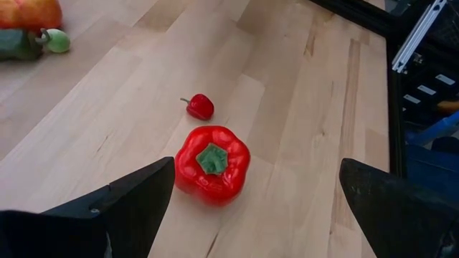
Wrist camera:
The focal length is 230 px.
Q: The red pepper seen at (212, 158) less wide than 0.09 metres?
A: Yep
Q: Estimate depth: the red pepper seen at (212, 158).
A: About 0.21 metres
